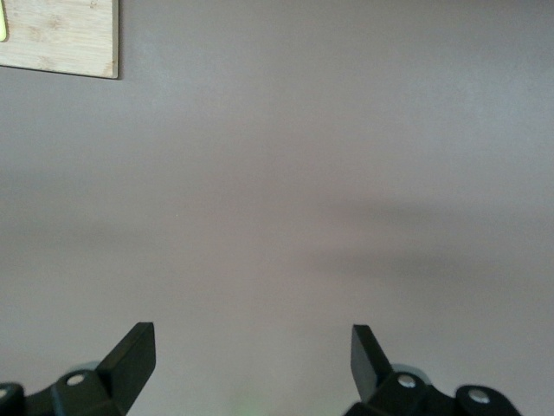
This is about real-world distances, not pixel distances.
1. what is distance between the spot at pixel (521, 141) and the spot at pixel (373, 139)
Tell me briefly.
About 0.234 m apart.
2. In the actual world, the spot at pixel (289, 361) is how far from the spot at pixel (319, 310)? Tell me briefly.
Roughly 0.122 m in a straight line.
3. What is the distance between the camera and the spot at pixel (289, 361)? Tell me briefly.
0.632 m from the camera.
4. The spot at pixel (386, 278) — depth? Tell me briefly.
It's roughly 0.585 m from the lens.
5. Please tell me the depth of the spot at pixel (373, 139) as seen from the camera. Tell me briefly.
Estimated at 0.527 m.
